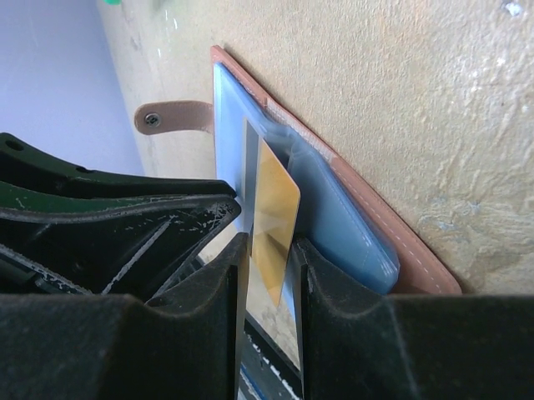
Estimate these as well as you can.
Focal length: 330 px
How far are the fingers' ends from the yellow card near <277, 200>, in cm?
2.3 centimetres
